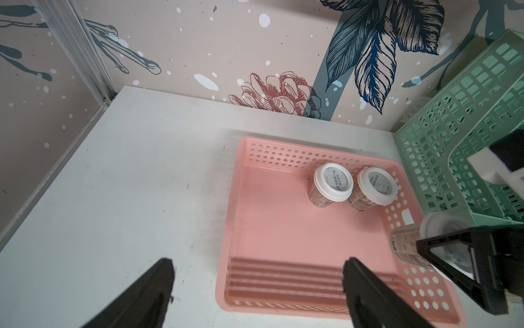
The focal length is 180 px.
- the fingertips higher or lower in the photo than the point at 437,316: Higher
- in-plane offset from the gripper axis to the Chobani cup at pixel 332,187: Right 13.5 cm; down 10.8 cm
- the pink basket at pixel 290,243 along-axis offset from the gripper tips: 17.9 cm
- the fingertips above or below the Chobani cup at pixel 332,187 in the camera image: Below
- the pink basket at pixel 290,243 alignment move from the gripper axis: Right 5.9 cm; down 19.7 cm
